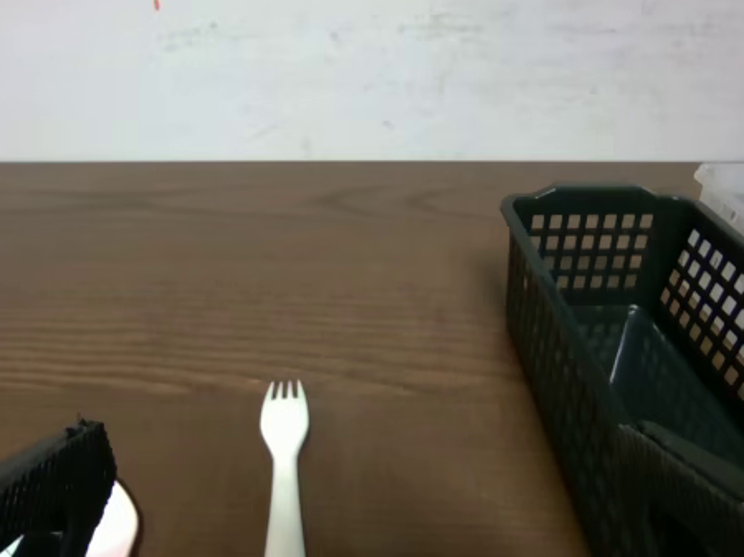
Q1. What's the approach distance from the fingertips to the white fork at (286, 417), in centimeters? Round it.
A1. About 15cm.

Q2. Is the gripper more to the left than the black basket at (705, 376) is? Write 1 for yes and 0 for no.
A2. 1

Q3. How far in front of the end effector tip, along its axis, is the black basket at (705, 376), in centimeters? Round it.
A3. About 18cm.

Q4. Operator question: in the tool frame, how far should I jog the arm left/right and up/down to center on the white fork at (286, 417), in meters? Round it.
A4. 0.04m to the left and 0.13m down.

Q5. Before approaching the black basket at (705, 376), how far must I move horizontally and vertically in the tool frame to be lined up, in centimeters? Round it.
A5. 21cm to the right and 13cm down.

